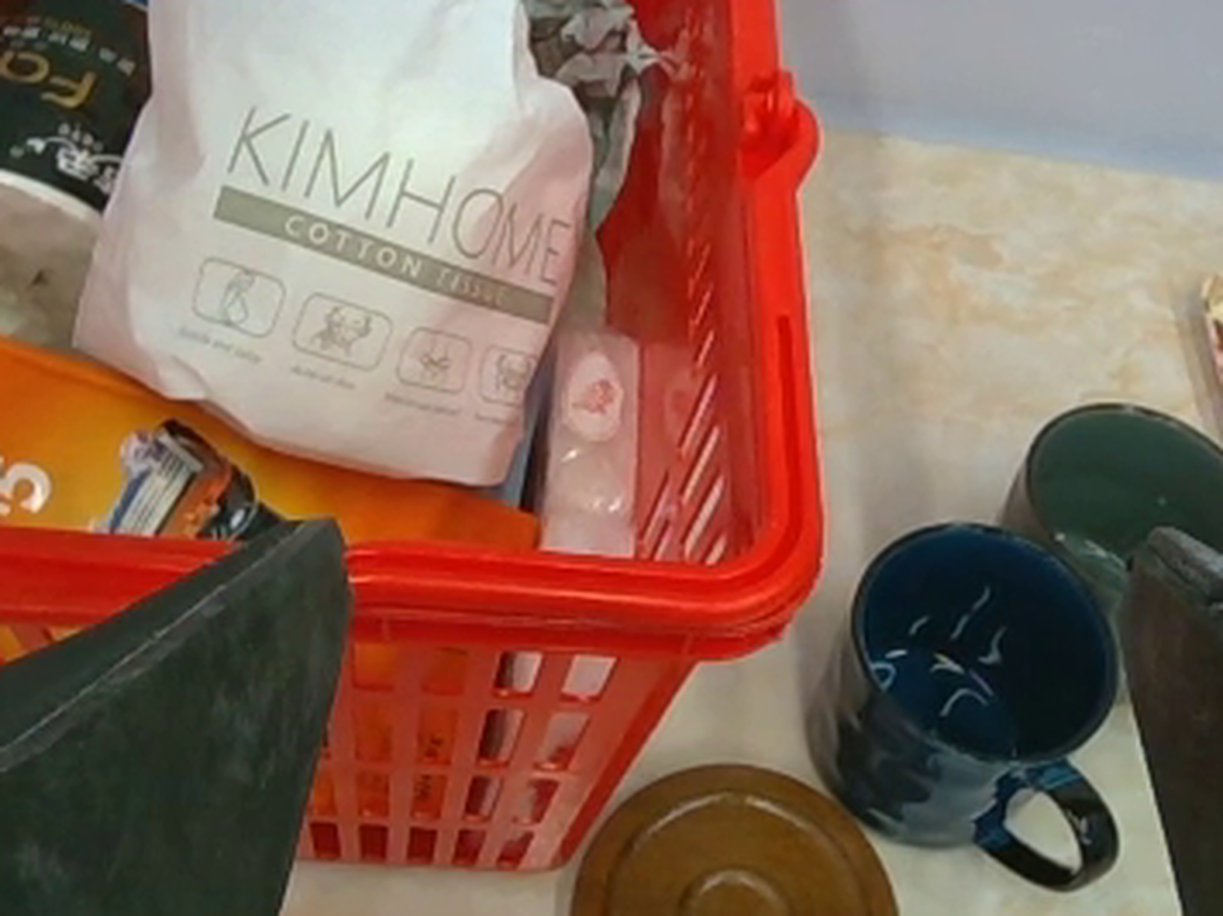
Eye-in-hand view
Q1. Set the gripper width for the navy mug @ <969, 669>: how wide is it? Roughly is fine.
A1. About 3 inches across.

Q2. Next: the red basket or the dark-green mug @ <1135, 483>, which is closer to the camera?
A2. The red basket, by the look of it.

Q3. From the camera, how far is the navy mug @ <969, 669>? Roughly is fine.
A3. Looks like 20 inches.

